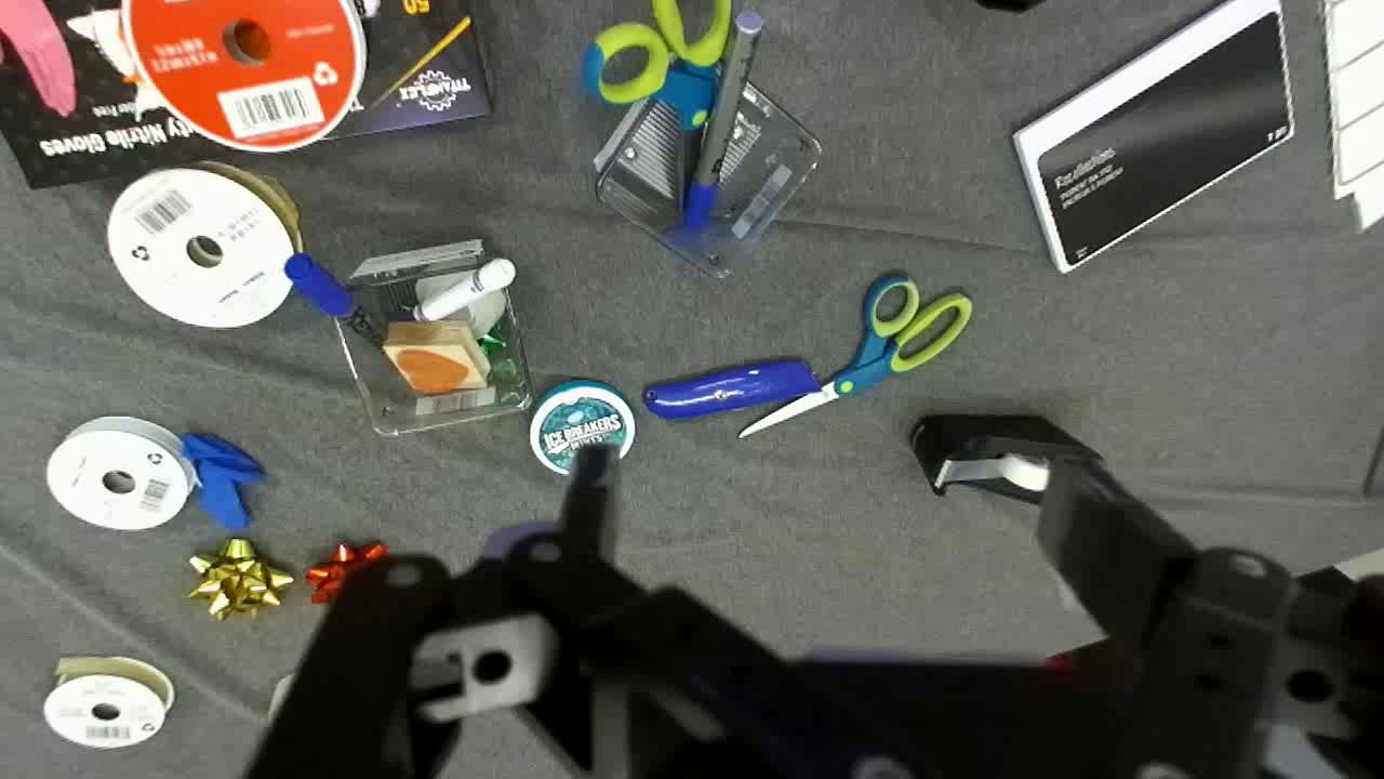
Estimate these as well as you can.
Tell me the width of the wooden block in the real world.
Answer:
0.057 m
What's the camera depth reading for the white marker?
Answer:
Somewhere near 0.441 m.
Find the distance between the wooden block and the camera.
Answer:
Somewhere near 0.493 m.
